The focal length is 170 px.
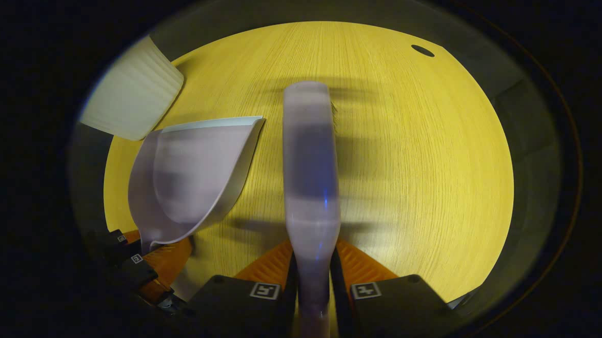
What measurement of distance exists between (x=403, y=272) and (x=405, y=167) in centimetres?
13.9

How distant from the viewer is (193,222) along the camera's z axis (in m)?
0.17

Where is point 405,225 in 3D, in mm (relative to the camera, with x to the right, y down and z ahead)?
(110, 67, 137)

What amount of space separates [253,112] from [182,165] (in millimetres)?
134

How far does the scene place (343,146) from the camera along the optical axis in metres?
0.17

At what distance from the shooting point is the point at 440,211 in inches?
5.21

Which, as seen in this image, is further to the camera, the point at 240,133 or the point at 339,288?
the point at 240,133

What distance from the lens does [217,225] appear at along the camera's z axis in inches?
6.70

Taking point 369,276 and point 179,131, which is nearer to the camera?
point 369,276

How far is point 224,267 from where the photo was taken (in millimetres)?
157

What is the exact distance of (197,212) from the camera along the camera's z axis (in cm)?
17.5

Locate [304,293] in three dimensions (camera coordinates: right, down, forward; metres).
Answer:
(0.000, 0.100, 0.085)

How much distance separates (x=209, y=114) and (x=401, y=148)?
10.38 inches

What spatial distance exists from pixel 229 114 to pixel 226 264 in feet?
0.74

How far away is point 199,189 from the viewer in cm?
18.2

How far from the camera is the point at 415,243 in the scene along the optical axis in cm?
13.0

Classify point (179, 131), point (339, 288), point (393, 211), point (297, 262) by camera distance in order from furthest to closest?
point (179, 131) > point (393, 211) > point (297, 262) > point (339, 288)

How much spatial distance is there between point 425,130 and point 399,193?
10.1 centimetres

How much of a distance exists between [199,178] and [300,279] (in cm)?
17.8

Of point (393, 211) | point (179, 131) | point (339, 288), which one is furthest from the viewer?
point (179, 131)

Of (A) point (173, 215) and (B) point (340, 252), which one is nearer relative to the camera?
(B) point (340, 252)

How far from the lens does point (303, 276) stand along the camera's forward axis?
0.09 metres

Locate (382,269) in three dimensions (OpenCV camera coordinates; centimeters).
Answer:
(5.0, 7.0, 7.3)
